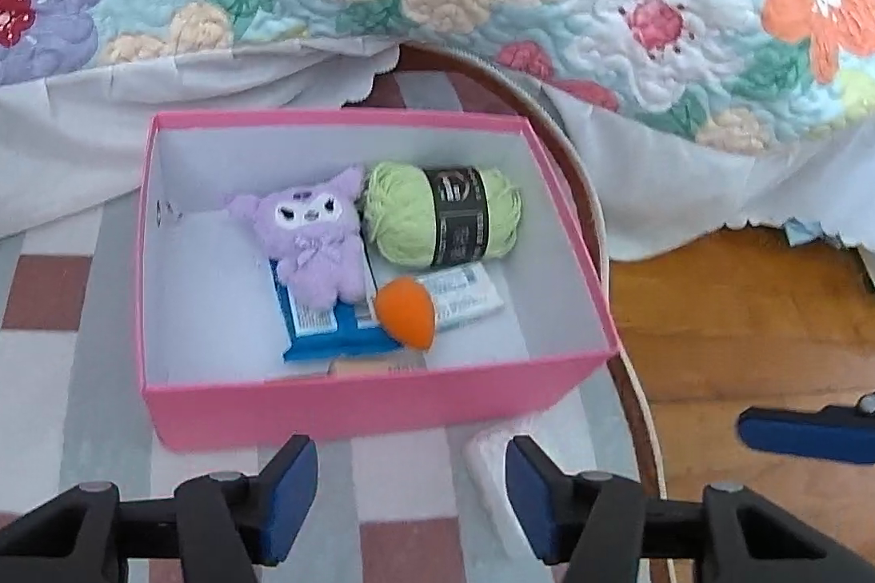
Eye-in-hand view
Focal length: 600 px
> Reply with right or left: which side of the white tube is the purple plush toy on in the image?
left
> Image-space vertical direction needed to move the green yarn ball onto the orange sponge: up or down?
down
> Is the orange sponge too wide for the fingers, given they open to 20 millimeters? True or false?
true
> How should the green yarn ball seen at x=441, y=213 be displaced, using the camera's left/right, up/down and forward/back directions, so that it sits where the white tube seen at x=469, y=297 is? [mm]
right: 23 millimeters / down: 61 millimeters / forward: 22 millimeters
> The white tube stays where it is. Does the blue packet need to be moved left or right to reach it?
right
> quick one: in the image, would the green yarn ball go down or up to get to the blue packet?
down
